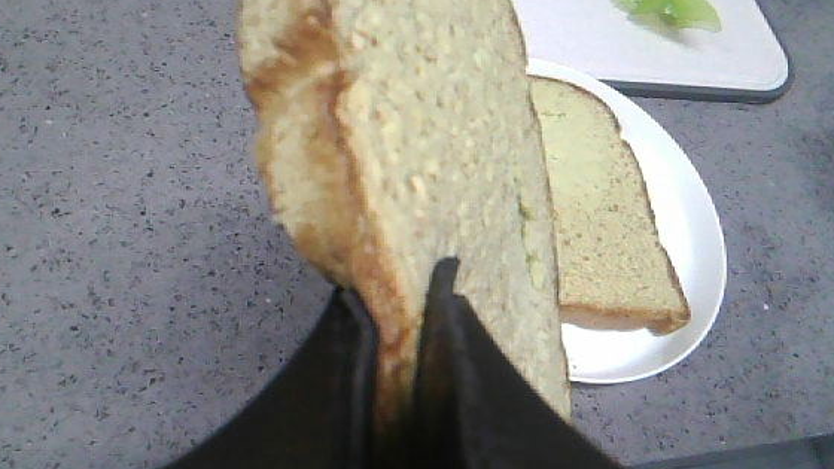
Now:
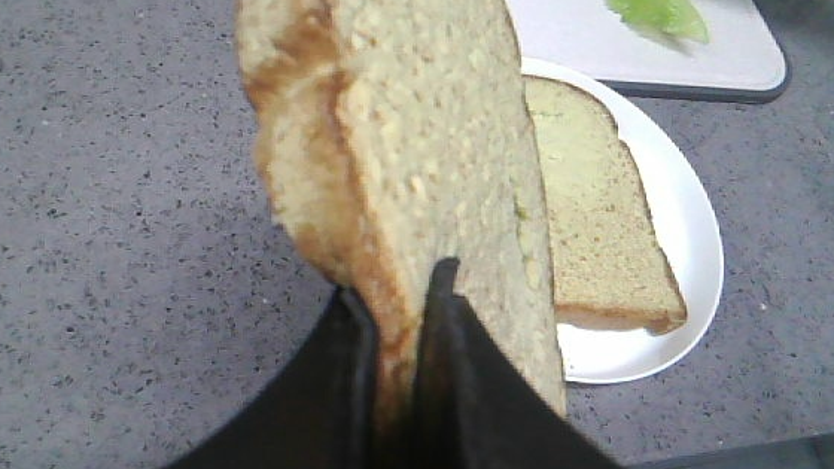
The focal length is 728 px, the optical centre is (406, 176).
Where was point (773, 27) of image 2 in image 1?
[775, 27]
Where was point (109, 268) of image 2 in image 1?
[113, 268]
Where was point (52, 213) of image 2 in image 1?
[56, 212]
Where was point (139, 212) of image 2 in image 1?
[142, 211]
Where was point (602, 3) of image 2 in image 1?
[606, 3]
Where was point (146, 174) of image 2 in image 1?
[150, 174]
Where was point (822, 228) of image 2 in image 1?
[825, 228]
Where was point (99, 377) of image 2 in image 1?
[103, 376]
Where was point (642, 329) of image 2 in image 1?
[645, 329]
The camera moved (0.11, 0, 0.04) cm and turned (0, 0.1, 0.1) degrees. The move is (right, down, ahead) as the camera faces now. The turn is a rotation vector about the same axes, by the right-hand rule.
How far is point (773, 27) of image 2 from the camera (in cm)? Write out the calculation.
In image 1: (775, 27)
Lens distortion: small
Without the rotation = (775, 27) rotated by (0, -0.1, -0.1) degrees = (773, 26)
Parallax in y = 26 - 27 = -1 px, too small to triangulate
Estimated depth: about 53.2 cm
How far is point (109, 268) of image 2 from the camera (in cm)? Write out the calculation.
In image 1: (113, 268)
Lens distortion: small
Without the rotation = (113, 268) rotated by (0, -0.1, -0.1) degrees = (112, 269)
Parallax in x = 112 - 109 = 3 px, too small to triangulate
Estimated depth: about 29.7 cm
